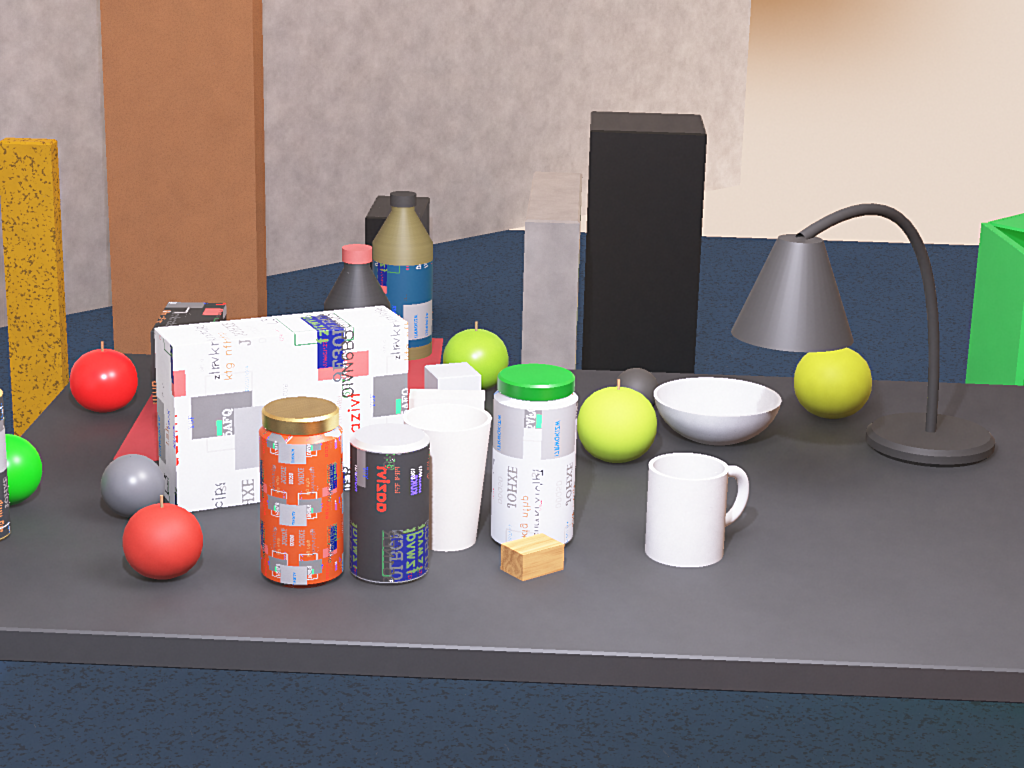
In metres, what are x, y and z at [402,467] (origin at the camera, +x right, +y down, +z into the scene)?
(-0.088, 0.067, 1.540)

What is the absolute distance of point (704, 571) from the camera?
1.617m

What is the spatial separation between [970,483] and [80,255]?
155.35 inches

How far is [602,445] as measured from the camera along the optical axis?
1841 mm

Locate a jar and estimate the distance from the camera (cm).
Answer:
(534,453), 161.2 cm

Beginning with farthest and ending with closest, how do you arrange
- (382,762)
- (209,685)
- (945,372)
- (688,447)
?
(945,372)
(209,685)
(382,762)
(688,447)

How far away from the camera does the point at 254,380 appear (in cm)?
170.7

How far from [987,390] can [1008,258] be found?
1.094 meters

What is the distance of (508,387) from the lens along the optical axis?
160.8cm

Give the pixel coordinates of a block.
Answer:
(532, 556)

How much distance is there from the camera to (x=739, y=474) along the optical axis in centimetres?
166.6

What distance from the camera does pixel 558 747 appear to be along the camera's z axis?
3.037 metres

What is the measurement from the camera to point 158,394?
1.730 m

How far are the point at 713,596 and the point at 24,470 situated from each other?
62.1cm

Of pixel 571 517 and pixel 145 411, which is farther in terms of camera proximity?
pixel 145 411

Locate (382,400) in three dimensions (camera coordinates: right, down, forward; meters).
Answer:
(-0.120, 0.015, 1.768)

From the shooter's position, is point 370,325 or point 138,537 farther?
point 370,325

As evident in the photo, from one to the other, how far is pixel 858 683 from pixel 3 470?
2.415 feet

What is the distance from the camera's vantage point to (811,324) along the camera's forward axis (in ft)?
5.500
